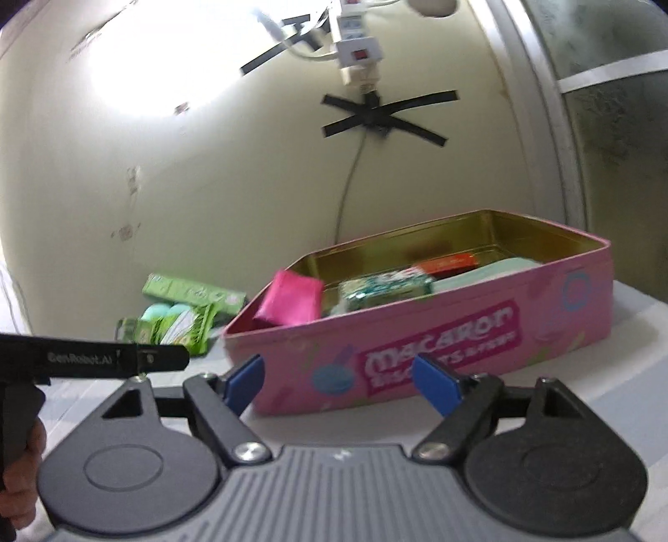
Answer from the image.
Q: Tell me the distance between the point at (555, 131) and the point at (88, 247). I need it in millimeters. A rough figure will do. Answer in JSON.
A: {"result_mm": 859}
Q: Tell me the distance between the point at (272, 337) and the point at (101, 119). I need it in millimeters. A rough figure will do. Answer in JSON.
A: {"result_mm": 591}
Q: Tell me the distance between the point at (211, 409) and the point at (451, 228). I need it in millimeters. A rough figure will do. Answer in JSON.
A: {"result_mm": 420}
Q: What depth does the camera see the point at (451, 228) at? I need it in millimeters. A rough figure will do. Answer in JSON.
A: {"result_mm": 422}
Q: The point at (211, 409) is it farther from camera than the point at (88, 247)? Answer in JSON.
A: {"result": false}
